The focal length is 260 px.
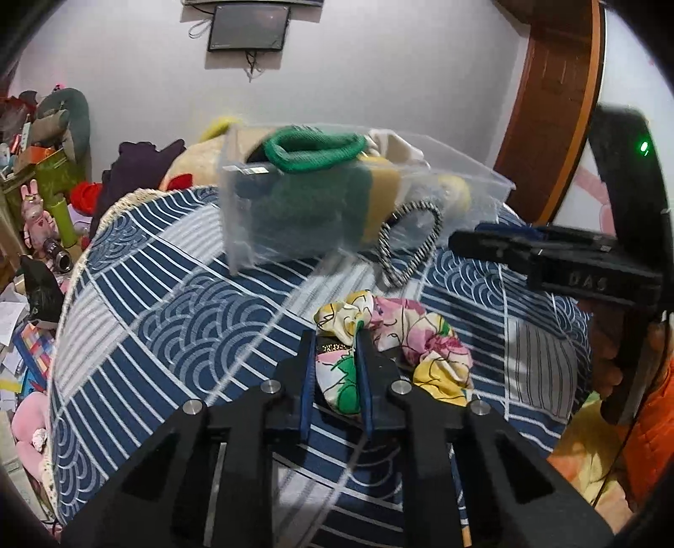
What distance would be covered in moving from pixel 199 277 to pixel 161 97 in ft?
4.834

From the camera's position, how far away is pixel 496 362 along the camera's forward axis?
0.445 feet

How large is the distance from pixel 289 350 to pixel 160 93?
155.4cm

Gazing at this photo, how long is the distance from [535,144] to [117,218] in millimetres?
2386

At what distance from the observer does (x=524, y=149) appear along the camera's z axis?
60.33 inches

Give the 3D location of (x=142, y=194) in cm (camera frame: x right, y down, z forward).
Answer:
(-24.2, -9.6, 24.3)

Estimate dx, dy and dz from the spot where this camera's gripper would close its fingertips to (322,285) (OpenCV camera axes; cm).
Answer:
(-1.0, -2.6, 4.2)

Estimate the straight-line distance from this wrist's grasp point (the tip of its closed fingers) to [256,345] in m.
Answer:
0.045

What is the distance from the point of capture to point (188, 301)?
0.146 meters

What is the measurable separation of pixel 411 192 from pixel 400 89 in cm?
165.2

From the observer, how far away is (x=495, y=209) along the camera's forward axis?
214 mm

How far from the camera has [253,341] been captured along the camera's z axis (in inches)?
5.32

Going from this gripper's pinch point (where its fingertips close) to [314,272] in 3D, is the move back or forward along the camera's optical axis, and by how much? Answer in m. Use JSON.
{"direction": "forward", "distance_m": 0.050}

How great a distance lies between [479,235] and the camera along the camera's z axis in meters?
0.142

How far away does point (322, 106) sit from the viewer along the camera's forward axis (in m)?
1.298

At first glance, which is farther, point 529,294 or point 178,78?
point 178,78

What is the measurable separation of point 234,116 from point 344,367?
4.963ft

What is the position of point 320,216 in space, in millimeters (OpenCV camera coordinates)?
(-11, -36, 165)

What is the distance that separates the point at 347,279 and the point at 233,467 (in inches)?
5.69

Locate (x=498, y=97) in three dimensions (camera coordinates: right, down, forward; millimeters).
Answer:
(1373, -1491, 1500)

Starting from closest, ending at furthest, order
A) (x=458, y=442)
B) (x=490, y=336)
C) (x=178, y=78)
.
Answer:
(x=458, y=442), (x=490, y=336), (x=178, y=78)

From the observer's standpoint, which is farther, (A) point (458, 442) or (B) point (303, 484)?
(B) point (303, 484)

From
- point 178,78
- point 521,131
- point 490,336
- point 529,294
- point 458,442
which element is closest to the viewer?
point 458,442

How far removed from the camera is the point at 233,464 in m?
0.045

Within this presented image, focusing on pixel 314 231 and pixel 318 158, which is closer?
pixel 318 158

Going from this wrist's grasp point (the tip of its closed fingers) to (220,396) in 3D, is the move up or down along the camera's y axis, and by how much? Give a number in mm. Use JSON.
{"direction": "down", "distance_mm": 26}

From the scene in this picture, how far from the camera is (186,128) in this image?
1097mm
